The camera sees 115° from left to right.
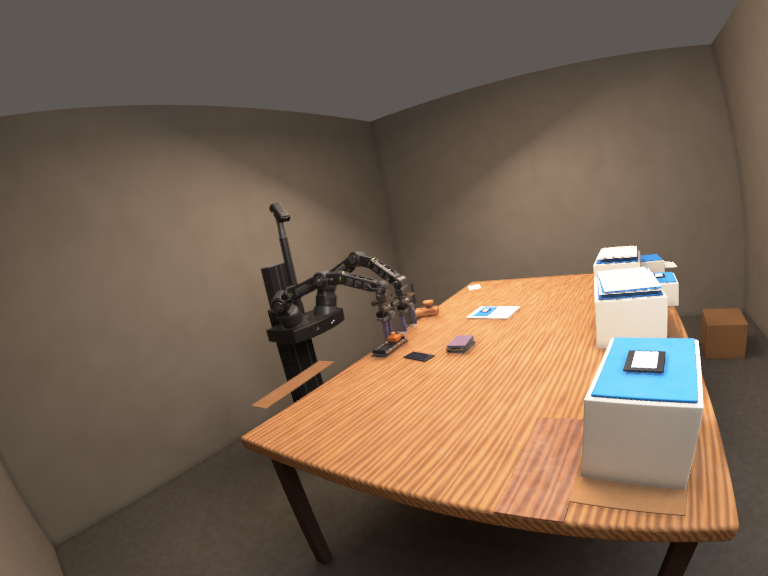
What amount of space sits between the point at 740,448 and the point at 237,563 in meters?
2.605

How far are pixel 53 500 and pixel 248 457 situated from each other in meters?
1.425

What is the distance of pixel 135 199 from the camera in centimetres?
213.2

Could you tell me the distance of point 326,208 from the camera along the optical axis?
3689mm

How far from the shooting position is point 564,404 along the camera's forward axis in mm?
1060

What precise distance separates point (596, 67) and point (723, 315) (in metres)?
2.501

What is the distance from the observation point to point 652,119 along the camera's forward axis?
106.31 inches

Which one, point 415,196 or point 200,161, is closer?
point 200,161

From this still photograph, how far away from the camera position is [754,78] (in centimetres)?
152.4

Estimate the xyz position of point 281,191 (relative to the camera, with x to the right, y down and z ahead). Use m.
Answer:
(-0.905, -0.852, 3.220)

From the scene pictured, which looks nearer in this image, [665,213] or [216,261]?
[216,261]

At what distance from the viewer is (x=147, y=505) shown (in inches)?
73.36

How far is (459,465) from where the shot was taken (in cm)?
91.2

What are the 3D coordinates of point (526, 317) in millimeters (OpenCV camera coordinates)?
(760, 157, 1939)

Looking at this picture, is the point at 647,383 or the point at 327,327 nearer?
the point at 647,383

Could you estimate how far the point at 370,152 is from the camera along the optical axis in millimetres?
4346

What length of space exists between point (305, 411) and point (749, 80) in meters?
3.684

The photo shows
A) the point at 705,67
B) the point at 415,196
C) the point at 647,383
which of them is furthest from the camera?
the point at 415,196

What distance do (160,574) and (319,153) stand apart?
366.1cm

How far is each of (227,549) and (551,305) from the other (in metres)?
2.197

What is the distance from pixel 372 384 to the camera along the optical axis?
5.049 ft

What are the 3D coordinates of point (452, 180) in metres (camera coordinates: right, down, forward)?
(0.749, -1.176, 4.027)

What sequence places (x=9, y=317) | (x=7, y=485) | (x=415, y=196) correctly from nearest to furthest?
(x=7, y=485), (x=9, y=317), (x=415, y=196)
